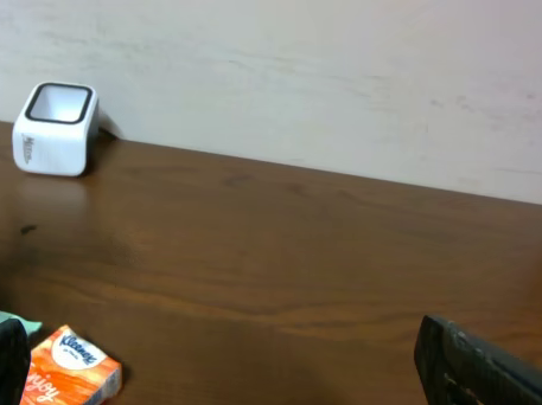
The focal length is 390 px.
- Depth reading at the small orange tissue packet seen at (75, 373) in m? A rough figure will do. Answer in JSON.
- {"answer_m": 0.22}
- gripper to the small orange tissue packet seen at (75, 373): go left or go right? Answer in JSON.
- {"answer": "left"}
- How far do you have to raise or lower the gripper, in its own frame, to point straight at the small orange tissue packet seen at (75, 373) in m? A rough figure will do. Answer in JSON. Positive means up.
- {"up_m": -0.11}
